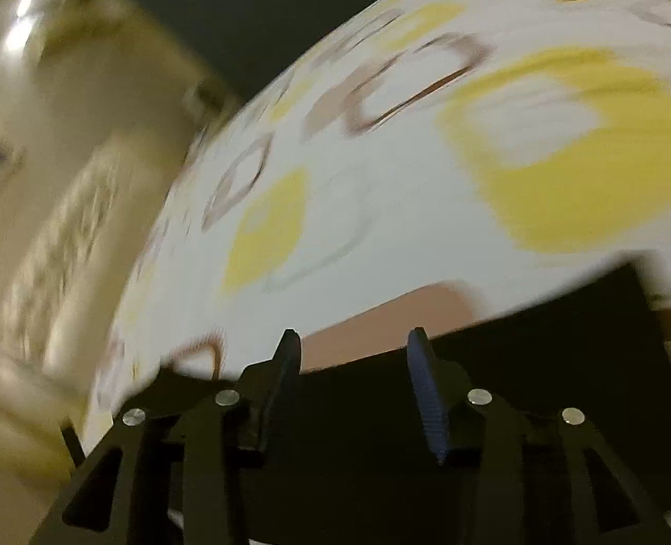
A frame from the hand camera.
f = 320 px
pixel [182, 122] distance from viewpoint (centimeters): 239.2
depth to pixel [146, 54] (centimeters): 230.1
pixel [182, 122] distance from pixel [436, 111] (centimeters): 275.9
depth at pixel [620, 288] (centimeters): 13.9
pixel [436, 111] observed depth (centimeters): 34.9
